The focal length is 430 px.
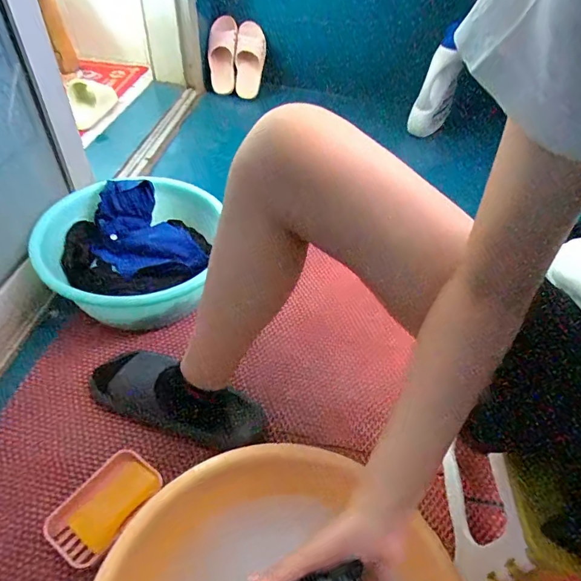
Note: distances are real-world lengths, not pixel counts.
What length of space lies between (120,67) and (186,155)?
35.4cm

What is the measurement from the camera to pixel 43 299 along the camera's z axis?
0.689 meters

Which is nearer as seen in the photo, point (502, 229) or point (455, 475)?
point (502, 229)

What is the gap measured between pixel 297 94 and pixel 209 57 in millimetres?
285

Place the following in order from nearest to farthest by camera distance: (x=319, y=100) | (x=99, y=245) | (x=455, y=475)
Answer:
(x=455, y=475), (x=99, y=245), (x=319, y=100)

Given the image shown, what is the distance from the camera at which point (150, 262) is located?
0.769 metres

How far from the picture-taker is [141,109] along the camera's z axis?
1.308 m

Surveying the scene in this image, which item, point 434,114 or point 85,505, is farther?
point 434,114

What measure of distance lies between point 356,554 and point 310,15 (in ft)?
4.214

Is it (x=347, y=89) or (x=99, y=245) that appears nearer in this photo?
(x=99, y=245)

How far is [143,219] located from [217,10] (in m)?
0.700

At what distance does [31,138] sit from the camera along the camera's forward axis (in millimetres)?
770

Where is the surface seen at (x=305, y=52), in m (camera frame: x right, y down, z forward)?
(0.046, -0.706, 1.278)

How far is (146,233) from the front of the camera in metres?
0.785

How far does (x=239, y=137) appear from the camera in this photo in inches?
53.28

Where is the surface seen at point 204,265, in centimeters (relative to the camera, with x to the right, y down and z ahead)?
(-16.4, -4.8, 82.4)

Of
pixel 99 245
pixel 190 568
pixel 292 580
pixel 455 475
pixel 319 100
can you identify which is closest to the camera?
pixel 292 580

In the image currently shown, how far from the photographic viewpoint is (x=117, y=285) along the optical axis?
763 millimetres

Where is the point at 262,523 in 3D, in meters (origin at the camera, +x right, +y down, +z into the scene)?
(-0.033, 0.277, 0.512)

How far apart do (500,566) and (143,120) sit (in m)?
1.397

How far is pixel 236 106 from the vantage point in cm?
130.9

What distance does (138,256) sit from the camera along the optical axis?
2.508 ft

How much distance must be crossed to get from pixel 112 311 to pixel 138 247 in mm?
165
